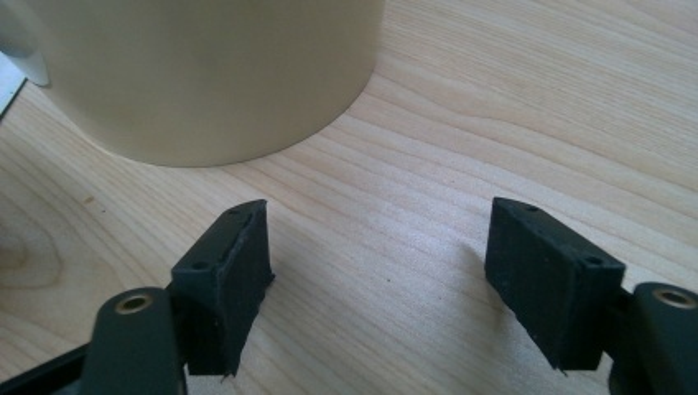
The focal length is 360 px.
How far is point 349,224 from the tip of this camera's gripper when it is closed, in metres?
0.009

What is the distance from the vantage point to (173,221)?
114mm

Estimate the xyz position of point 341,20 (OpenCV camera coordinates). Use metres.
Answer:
(-0.002, -0.052, 0.106)

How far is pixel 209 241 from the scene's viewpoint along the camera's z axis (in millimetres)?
69

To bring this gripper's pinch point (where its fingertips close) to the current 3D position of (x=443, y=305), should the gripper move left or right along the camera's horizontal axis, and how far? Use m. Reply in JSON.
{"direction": "right", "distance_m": 0.018}

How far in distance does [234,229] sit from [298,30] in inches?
2.25

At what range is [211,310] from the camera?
0.061 meters

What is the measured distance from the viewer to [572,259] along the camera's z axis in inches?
2.53

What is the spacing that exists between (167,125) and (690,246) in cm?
16.4

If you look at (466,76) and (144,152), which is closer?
(144,152)

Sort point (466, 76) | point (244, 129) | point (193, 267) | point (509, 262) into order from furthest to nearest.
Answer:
point (466, 76)
point (244, 129)
point (509, 262)
point (193, 267)

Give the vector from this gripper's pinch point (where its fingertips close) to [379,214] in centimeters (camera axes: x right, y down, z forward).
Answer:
(0.1, -0.1, 0.3)

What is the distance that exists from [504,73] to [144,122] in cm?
13.6

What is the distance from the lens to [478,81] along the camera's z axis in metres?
0.146

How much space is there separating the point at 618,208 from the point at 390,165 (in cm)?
7.6

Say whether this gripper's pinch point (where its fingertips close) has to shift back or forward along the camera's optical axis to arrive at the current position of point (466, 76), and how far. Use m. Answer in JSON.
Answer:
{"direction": "forward", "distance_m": 0.035}

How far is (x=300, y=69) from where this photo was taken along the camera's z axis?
106 mm

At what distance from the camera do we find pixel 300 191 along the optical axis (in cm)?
12.0

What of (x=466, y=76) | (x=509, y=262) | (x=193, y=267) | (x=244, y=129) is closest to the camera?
(x=193, y=267)

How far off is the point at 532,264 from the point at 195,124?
97 mm

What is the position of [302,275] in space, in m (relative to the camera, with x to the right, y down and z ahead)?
(-0.014, 0.023, 0.105)

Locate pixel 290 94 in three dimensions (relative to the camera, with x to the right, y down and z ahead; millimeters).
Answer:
(-18, -32, 111)

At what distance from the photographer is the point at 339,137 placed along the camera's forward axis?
132mm

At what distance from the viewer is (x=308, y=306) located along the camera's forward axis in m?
0.101

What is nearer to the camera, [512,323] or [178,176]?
[512,323]

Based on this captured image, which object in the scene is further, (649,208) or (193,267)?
(649,208)

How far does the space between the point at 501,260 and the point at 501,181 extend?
0.147 feet
